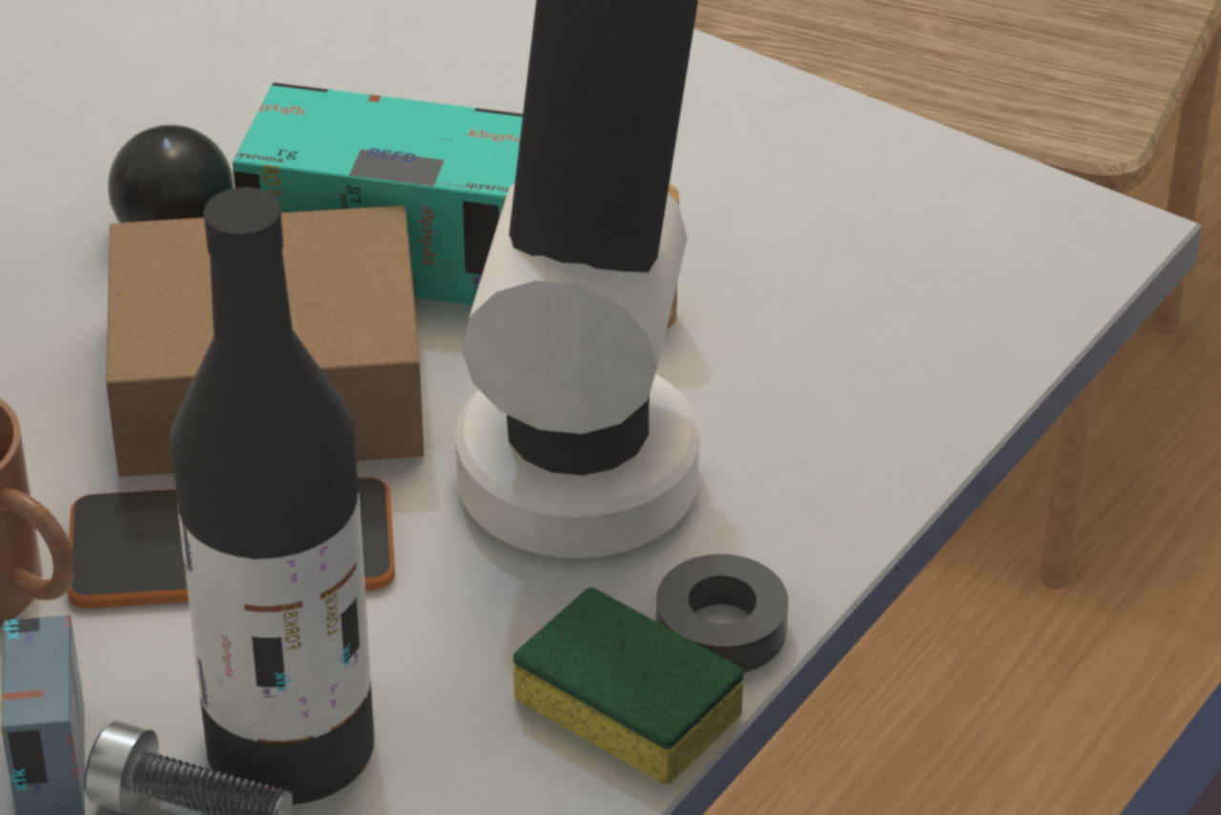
The surface at (789, 395) — depth? Answer: 1.63 meters
camera to the ball @ (167, 175) distance pls Answer: 1.67 meters
I want to know how far the mug @ (23, 532) is from the camera. Answer: 1.49 meters
Tell me how far into the scene the sponge @ (628, 684) sits, measured from the camera. Answer: 1.43 meters
the camera and the bolt @ (146, 773) less than 2 meters apart? (yes/no) Answer: yes
The surface at (838, 802) or the surface at (1202, 349): which one is nearer the camera? Answer: the surface at (838, 802)
Please determine how far apart the sponge @ (628, 684) and the surface at (838, 802) are. Answer: 1.22 meters
